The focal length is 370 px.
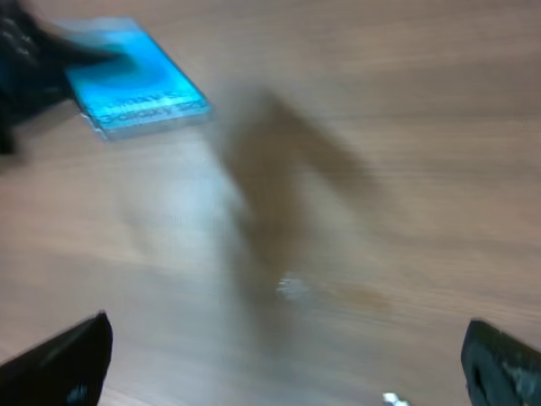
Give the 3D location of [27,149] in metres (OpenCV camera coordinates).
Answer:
(-0.371, -0.082, 0.574)

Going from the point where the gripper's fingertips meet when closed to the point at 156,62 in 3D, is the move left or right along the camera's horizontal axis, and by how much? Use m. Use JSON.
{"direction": "left", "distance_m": 0.090}

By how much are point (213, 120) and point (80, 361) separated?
0.354m

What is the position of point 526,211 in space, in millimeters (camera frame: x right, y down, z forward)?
(188, 6, 257)

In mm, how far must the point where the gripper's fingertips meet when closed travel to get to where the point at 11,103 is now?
219

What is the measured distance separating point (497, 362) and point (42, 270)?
0.555m

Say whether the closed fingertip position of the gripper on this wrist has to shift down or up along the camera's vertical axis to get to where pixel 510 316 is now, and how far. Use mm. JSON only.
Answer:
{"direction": "down", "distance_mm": 46}

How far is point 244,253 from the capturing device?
36.1cm

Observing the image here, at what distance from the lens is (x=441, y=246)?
0.917ft

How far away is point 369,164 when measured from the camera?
319 millimetres

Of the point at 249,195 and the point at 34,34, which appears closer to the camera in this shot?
the point at 34,34

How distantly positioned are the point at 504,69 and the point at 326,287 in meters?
0.230

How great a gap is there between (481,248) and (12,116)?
326 millimetres

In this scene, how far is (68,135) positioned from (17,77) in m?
0.349

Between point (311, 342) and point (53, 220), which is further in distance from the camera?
point (53, 220)

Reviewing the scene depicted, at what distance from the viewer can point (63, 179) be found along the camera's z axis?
51.8cm

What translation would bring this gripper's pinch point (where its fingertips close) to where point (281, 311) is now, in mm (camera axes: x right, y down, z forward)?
(6, 64, 237)

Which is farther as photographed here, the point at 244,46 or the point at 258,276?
the point at 244,46

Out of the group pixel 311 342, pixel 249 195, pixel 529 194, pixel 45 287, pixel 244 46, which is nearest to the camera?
pixel 529 194

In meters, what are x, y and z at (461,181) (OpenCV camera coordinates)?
(0.152, -0.017, 0.282)

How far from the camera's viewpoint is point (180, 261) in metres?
0.395

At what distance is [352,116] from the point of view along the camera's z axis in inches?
13.22

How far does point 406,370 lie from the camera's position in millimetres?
275

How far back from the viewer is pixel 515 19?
0.285 meters

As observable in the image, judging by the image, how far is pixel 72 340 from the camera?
80mm

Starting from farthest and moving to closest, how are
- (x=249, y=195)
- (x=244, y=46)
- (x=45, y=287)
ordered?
(x=45, y=287) > (x=244, y=46) > (x=249, y=195)

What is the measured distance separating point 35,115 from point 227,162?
0.188m
